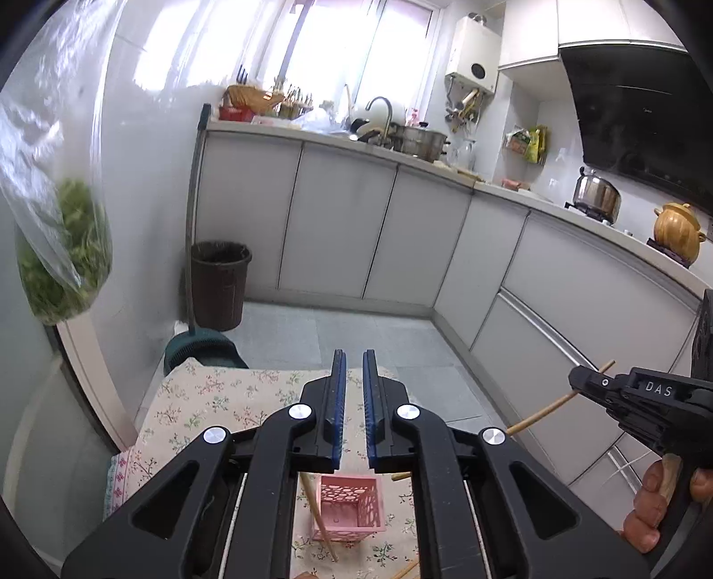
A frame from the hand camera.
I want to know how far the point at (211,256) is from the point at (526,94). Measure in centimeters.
206

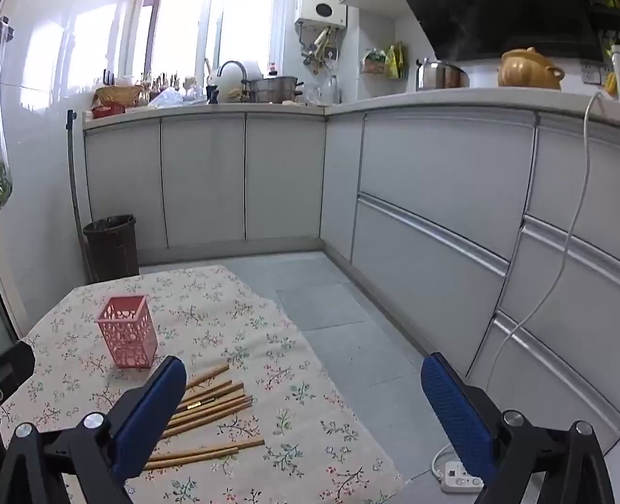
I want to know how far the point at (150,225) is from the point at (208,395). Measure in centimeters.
120

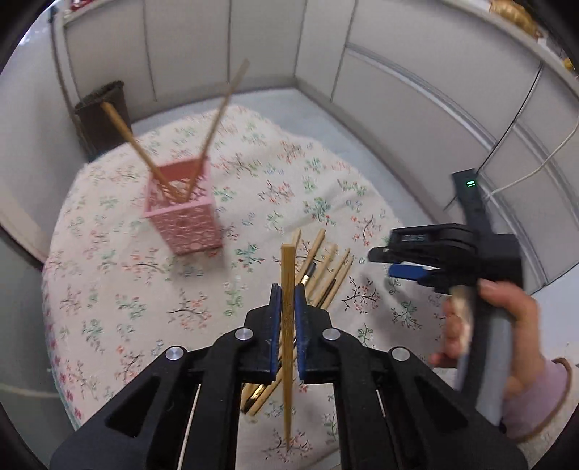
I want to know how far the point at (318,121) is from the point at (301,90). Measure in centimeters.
37

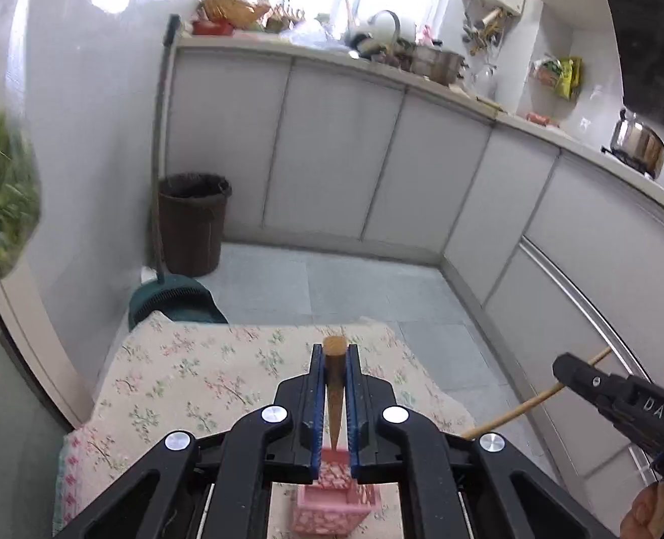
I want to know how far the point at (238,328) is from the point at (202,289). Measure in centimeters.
40

